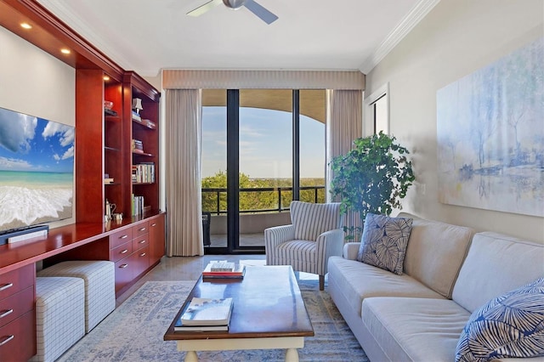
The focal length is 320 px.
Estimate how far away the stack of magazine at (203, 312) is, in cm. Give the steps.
Edge pixels: (176, 323), (229, 323)
Physical size ~ 28.0 cm
Apparent size = 229 - 176 = 53 px
Distance from the camera = focal length * physical size / apparent size = 320 * 28.0 / 53 = 169.1 cm
